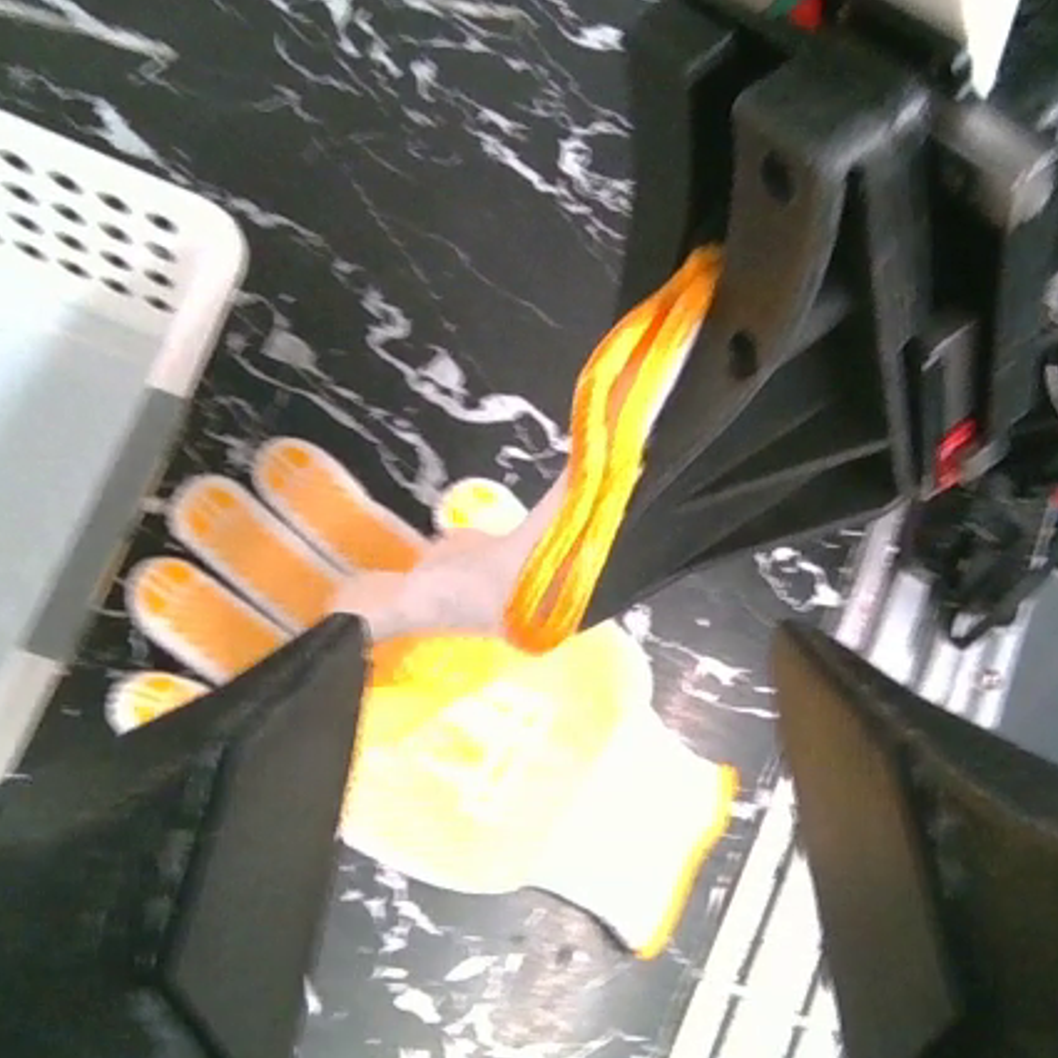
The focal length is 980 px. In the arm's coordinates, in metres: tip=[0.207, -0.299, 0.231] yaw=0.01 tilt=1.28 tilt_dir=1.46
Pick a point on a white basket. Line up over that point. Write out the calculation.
White basket: at (13, 282)
Spot straight below the gripper: (337, 786)
Error right in the picture: about -0.134 m
Error up in the picture: about 0.167 m
Picture right, in the arm's axes = (cos(yaw), sin(yaw)) = (cos(0.01), sin(0.01)) = (1.000, 0.010)
Picture up, in the arm's axes = (-sin(yaw), cos(yaw)) = (-0.010, 1.000)
Move = error right * picture right + error up * picture up = -0.134 * (1.000, 0.010) + 0.167 * (-0.010, 1.000) = (-0.136, 0.166) m
New position = tip + move = (0.207, -0.299) + (-0.136, 0.166) = (0.071, -0.133) m
Distance to move = sqrt((-0.136)^2 + 0.166^2) = 0.215 m
Already lined up (within 0.02 m)? 0.215 >= 0.02, so no
